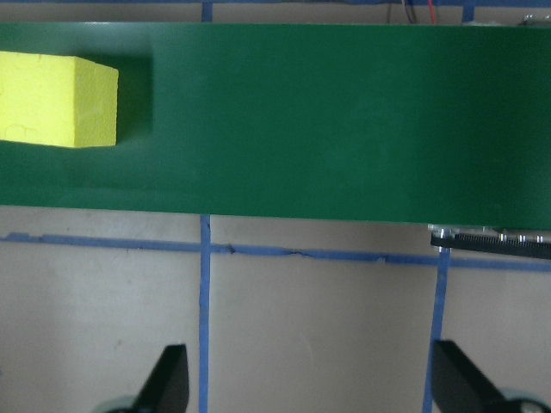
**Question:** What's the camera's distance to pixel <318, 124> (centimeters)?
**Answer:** Maybe 31.5cm.

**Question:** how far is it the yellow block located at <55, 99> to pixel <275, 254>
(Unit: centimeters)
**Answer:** 23.4cm or so.

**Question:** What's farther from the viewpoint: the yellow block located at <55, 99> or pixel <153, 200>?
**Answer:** The farther one is pixel <153, 200>.

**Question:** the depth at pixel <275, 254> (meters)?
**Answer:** The depth is 0.406m.

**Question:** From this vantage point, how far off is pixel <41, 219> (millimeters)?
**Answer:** Maybe 418mm.

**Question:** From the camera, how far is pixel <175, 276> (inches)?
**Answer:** Somewhere near 16.4in.

